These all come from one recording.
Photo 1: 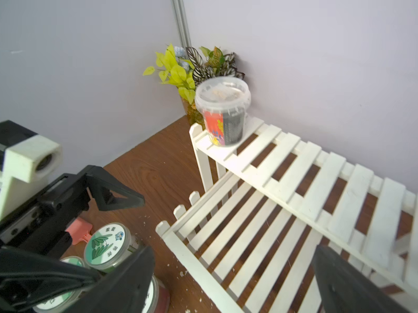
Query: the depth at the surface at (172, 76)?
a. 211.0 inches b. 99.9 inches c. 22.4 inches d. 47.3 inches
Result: c.
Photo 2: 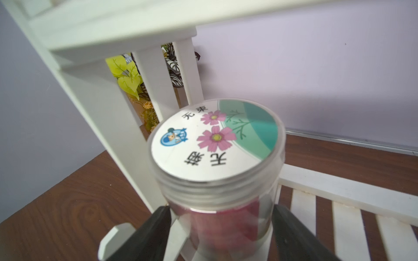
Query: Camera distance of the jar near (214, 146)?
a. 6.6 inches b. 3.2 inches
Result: b.
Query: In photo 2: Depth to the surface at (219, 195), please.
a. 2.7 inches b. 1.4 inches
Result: a.
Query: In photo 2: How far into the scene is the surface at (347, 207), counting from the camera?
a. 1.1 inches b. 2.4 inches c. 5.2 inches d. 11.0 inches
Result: c.
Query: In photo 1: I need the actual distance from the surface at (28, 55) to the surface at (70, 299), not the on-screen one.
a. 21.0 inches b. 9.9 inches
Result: a.
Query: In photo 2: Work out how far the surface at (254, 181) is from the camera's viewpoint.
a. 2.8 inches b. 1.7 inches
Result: a.
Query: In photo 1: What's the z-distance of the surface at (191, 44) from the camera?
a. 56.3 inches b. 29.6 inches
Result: b.
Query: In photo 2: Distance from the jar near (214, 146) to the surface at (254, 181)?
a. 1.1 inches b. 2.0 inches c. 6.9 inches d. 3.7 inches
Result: a.
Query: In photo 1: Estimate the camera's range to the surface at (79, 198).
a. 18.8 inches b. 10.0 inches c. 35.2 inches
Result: b.
